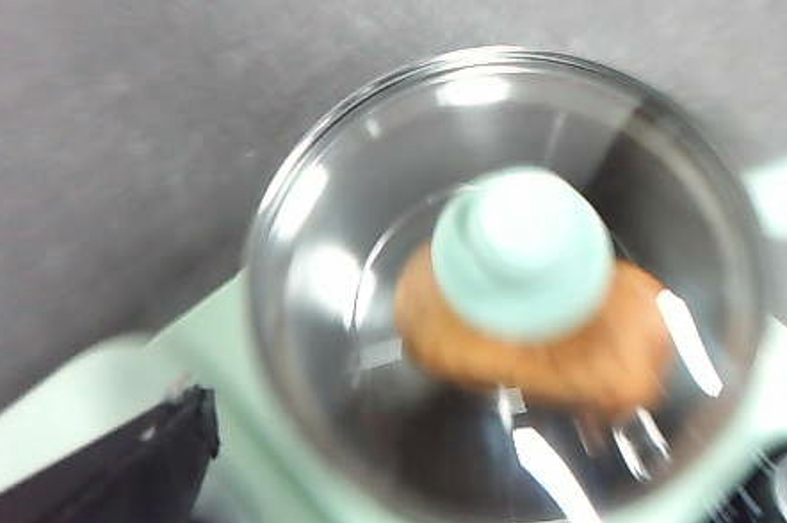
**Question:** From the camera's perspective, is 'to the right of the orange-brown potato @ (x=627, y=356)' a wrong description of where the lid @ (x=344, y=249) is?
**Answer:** yes

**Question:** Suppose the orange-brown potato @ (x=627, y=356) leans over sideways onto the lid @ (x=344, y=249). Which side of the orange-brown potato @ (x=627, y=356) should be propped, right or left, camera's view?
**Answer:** left

